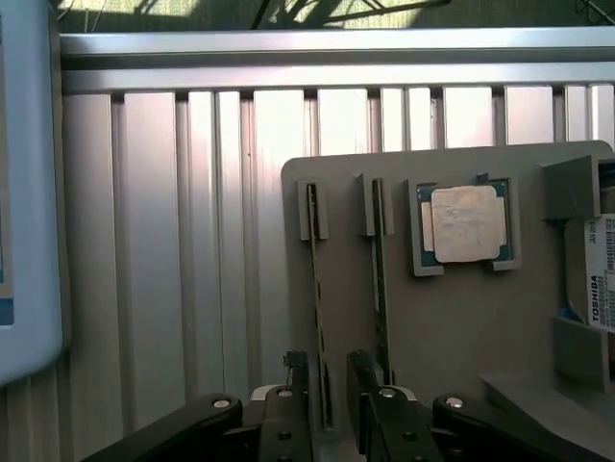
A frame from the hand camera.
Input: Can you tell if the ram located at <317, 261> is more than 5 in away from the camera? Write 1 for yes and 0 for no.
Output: 1
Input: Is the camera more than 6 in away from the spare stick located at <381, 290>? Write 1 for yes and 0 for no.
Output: 1
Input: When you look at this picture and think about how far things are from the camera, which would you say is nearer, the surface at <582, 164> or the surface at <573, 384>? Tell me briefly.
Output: Closer: the surface at <582, 164>
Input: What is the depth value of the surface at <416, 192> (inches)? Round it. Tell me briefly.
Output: Close to 9 in.
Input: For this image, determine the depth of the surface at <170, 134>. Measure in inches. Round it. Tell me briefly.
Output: The depth is 9 in.
